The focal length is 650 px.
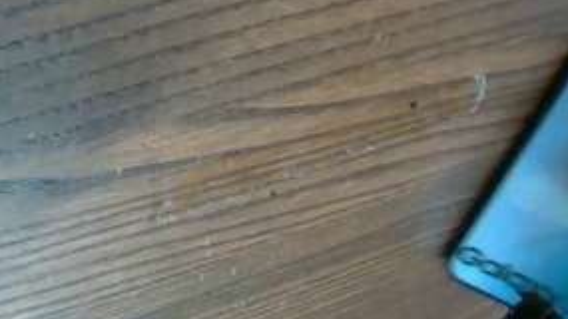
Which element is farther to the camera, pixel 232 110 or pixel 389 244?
pixel 389 244

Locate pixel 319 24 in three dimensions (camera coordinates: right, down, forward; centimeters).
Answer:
(0.9, -3.6, 17.5)

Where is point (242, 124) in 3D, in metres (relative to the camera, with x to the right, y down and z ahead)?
(-0.012, -0.010, 0.179)

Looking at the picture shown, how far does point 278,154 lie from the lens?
196 millimetres

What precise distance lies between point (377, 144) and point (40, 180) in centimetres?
11.6

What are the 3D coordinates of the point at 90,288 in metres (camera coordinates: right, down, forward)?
(-0.056, 0.037, 0.182)

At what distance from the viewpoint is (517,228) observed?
0.289 m

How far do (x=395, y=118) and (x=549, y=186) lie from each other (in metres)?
0.093

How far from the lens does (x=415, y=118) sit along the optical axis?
8.95 inches

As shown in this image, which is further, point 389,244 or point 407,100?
point 389,244

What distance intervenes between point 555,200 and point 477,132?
0.051 m

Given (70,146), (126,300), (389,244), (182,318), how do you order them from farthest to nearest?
(389,244) > (182,318) > (126,300) > (70,146)

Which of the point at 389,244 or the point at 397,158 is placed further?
the point at 389,244

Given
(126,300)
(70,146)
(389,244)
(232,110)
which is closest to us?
(70,146)

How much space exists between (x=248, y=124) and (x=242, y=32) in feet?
0.098

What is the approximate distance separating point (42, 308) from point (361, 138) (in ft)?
0.365

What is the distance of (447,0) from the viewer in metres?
0.201

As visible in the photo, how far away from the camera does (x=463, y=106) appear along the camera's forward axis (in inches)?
9.47

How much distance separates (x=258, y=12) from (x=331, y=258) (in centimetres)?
11.8

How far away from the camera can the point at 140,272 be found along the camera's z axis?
19.0 centimetres

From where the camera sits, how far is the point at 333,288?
0.264 meters

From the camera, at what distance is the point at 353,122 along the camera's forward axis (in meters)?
0.209

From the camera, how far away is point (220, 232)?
202 millimetres
